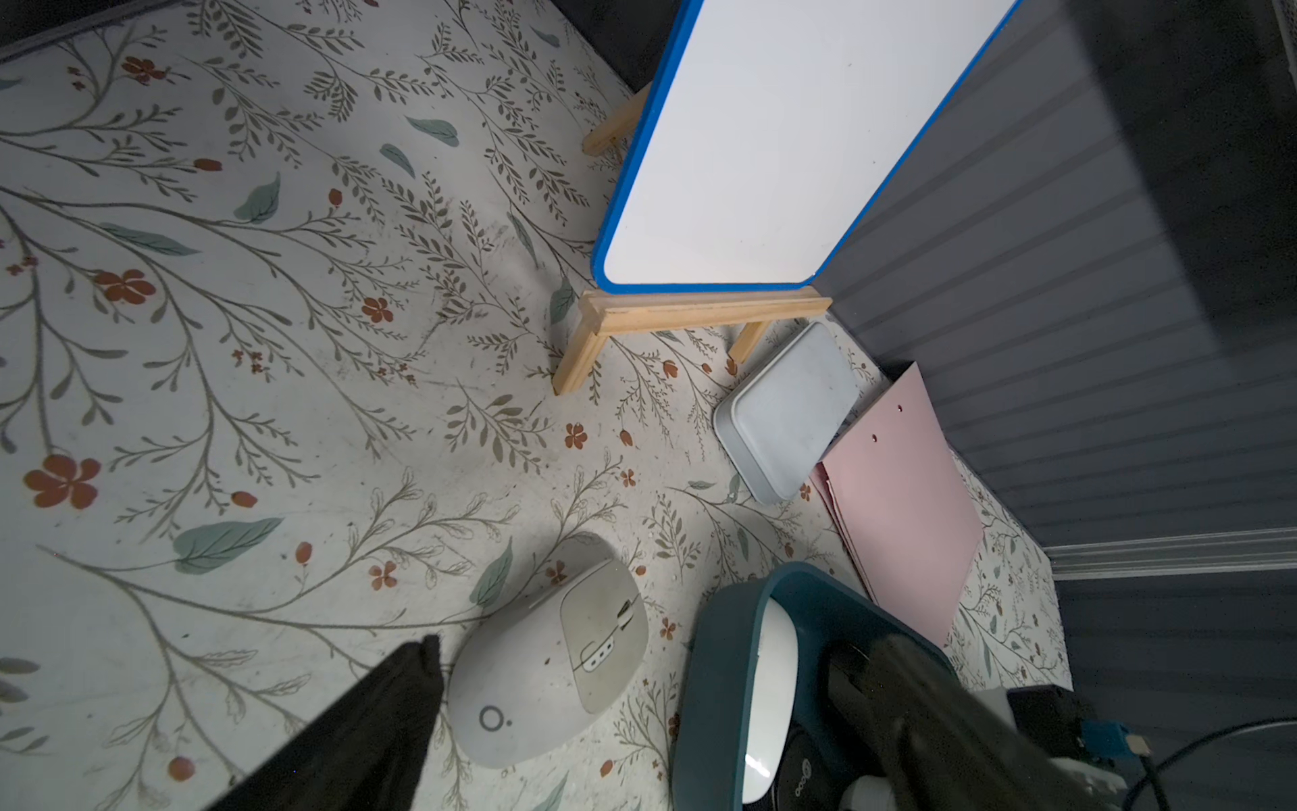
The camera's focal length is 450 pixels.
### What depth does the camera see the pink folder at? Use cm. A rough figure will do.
I'd estimate 49 centimetres.

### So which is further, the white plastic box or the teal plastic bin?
The white plastic box, it's more distant.

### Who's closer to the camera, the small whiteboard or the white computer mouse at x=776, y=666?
The small whiteboard is closer to the camera.

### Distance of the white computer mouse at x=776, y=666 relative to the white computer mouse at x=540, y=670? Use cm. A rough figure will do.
Roughly 15 centimetres.

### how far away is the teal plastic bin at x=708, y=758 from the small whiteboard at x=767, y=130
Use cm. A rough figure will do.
About 29 centimetres apart.

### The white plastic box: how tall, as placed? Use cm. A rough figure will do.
It stands 3 centimetres high.

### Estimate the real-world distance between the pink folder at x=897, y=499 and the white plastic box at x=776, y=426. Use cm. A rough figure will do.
Straight line: 21 centimetres.

